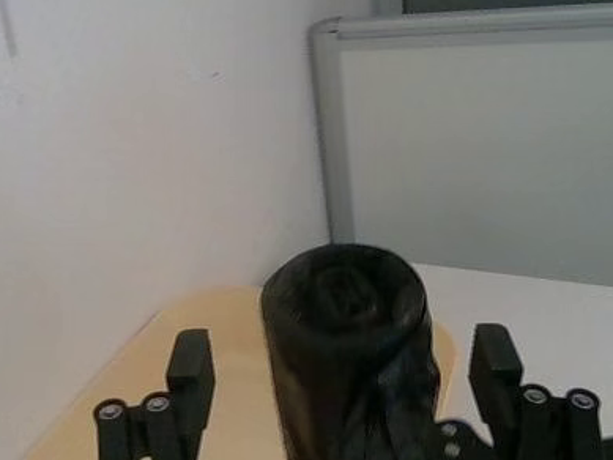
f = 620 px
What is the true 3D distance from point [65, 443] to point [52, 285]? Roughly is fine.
approx. 5 inches
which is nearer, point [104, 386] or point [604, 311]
point [104, 386]
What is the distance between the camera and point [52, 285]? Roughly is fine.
approx. 18 inches
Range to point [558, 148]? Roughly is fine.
approx. 32 inches
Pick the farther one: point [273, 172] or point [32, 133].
point [273, 172]
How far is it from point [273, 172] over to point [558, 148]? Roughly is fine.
approx. 15 inches
